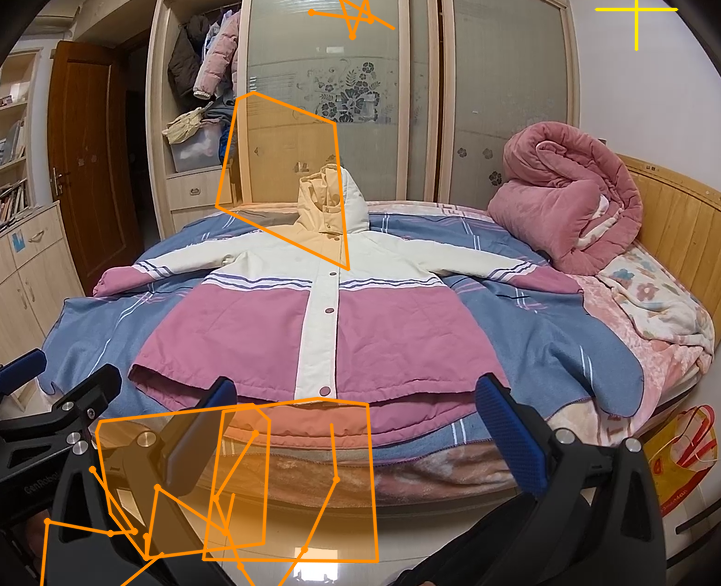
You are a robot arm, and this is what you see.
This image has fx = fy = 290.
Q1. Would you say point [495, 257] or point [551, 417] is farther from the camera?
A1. point [495, 257]

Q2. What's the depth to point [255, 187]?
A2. 1.334 metres

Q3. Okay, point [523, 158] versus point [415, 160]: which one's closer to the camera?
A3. point [523, 158]

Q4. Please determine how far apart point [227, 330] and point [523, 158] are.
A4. 1.117 metres

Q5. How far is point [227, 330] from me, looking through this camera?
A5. 0.429 metres

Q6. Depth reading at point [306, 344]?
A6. 0.412 metres

